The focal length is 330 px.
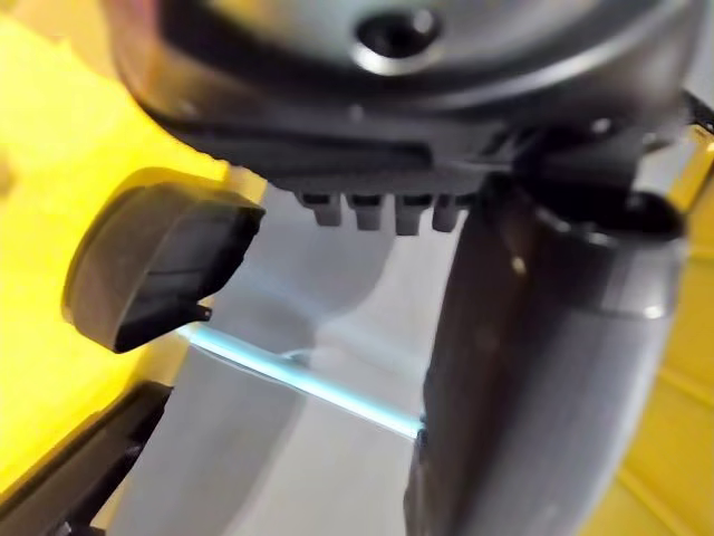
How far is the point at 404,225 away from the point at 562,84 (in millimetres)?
117

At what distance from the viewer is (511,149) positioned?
0.167 feet

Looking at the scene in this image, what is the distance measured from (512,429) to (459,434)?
0.011 metres

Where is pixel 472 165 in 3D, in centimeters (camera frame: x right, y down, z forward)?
(1.6, -2.0, 5.6)

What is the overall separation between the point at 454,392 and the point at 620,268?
0.111 ft

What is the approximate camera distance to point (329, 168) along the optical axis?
6.0 centimetres

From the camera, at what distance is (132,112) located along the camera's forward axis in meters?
0.193

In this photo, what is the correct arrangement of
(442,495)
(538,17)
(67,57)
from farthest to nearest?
(67,57)
(442,495)
(538,17)

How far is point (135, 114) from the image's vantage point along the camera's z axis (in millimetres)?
196

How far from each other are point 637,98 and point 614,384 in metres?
0.039

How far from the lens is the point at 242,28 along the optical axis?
41mm

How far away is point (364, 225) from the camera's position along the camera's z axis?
0.138 m

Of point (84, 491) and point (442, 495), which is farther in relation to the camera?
point (84, 491)

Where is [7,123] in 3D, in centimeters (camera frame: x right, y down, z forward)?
(-14.0, -6.3, 12.5)

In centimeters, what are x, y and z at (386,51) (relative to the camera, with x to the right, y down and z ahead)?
(0.2, -3.0, 4.3)

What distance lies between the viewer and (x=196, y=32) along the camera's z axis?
0.042 metres

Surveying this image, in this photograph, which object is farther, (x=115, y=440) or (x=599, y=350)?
(x=115, y=440)

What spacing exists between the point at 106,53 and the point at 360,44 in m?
0.186

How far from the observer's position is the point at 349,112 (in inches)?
1.83

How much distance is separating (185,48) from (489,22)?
0.038 m

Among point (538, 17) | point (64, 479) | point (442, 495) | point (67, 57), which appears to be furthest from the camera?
point (64, 479)

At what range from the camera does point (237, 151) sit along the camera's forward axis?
0.181 ft

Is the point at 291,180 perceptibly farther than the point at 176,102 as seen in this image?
Yes
